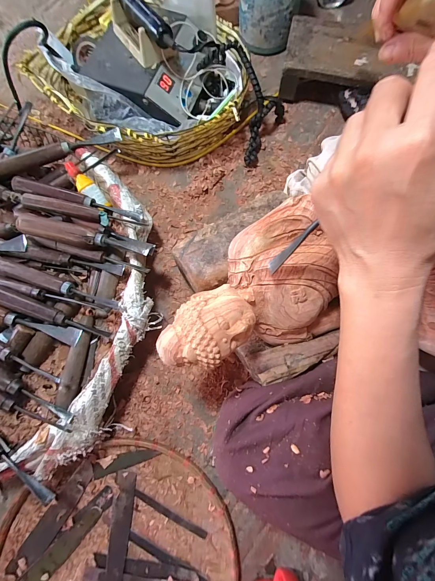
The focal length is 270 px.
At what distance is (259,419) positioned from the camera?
0.274m

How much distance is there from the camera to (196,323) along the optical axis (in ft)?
0.765

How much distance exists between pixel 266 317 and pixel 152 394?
20.8 centimetres

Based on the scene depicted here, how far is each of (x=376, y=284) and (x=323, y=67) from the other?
43.7 centimetres

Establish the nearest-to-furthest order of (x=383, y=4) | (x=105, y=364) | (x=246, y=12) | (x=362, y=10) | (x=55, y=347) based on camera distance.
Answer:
(x=383, y=4), (x=105, y=364), (x=55, y=347), (x=246, y=12), (x=362, y=10)

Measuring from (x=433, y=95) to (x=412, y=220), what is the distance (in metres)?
0.057

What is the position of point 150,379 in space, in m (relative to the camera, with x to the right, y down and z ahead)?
(-0.095, 0.126, 0.386)

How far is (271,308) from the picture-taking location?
27.6 cm

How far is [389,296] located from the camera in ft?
0.555

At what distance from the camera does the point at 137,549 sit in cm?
34.3

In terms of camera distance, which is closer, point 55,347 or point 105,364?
point 105,364

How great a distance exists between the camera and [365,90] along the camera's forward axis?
0.438 meters

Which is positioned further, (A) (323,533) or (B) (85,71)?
(B) (85,71)

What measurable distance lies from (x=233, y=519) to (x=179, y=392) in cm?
17.4

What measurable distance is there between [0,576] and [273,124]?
746mm

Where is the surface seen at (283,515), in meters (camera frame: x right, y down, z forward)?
(0.063, 0.215, 0.261)

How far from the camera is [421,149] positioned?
129 millimetres

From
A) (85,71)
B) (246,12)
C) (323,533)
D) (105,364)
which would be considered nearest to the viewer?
(323,533)

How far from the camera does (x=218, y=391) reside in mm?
385

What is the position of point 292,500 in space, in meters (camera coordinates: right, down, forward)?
(0.071, 0.198, 0.256)

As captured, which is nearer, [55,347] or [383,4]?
[383,4]

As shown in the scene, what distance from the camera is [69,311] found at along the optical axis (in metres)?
0.347

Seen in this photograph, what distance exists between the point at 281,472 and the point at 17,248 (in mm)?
401
